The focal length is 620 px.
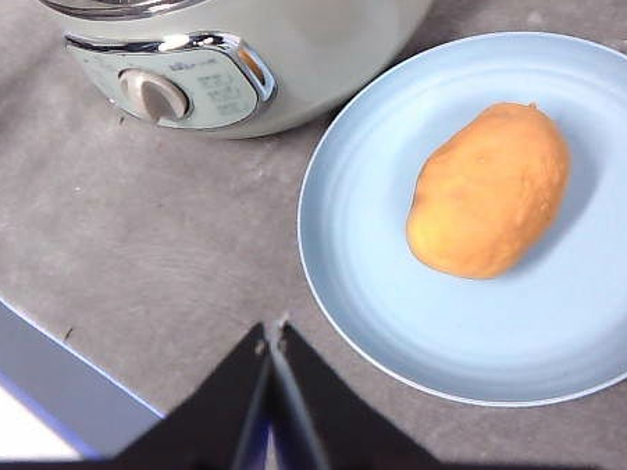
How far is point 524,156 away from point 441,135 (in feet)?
0.26

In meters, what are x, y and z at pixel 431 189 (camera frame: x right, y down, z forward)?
(0.055, -0.021, 0.295)

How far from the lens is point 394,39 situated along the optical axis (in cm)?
35.5

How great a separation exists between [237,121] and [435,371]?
170 millimetres

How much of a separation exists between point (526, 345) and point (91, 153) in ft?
1.05

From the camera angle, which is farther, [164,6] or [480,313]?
[480,313]

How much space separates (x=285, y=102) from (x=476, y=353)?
16.6cm

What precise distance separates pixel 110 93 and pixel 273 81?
0.333ft

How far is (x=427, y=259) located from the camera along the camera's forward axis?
30.0cm

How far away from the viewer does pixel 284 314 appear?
1.167 feet

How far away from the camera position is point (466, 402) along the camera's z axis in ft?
0.96

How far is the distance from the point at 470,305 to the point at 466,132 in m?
0.09

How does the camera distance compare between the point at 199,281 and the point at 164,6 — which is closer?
the point at 164,6

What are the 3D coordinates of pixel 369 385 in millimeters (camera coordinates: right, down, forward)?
(28, 78, 327)

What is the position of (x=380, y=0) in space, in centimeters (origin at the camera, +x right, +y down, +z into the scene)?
(3.5, -12.3, 32.9)

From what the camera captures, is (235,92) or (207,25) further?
(235,92)

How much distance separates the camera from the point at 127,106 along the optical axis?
13.98 inches

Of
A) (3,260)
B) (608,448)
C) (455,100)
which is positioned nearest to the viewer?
(608,448)

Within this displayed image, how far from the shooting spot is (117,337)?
0.38 meters

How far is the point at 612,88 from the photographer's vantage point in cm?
33.4

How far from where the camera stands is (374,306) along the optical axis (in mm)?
336

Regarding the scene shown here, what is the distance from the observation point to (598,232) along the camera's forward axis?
0.32 metres

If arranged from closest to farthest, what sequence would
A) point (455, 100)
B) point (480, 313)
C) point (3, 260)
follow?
point (480, 313), point (455, 100), point (3, 260)
